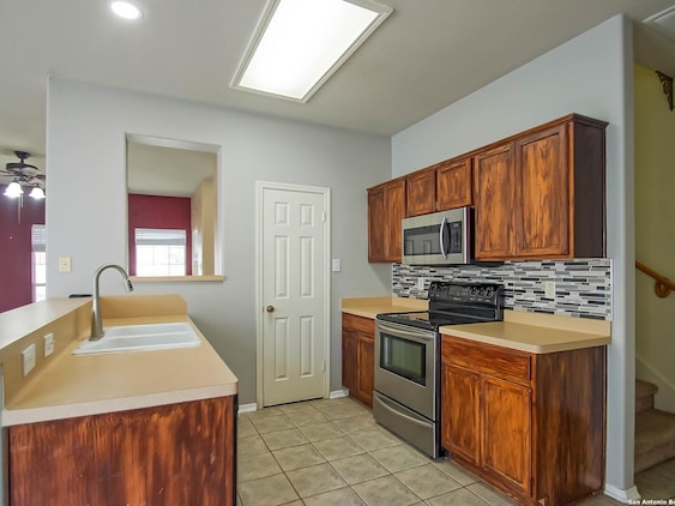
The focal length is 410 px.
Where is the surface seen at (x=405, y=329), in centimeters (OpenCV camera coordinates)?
(48, 53, 286)

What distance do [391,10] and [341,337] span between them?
279 cm

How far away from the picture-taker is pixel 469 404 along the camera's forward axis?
237 centimetres

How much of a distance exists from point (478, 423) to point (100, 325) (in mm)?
2135

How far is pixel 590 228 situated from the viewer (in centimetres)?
218

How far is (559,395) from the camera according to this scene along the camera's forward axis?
81.3 inches

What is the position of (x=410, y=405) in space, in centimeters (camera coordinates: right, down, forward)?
(50, 105, 281)

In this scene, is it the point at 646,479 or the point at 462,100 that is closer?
the point at 646,479

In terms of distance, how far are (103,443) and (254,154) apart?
279 centimetres

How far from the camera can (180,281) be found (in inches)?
130

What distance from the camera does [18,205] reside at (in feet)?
21.3

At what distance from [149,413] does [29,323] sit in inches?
27.3

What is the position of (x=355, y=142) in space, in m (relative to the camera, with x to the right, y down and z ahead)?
(0.18, -1.11, 4.09)

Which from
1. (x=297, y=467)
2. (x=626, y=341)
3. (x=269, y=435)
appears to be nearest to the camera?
(x=626, y=341)

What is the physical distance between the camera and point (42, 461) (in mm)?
1148

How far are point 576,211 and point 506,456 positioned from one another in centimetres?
134

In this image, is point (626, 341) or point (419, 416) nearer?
point (626, 341)

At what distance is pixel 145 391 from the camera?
1275 millimetres

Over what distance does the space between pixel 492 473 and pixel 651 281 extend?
1954 mm

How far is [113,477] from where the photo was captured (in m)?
1.21

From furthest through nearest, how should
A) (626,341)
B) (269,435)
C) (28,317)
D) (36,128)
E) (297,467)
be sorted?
1. (36,128)
2. (269,435)
3. (297,467)
4. (626,341)
5. (28,317)

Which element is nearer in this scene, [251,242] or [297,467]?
[297,467]

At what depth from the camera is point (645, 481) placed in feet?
7.57
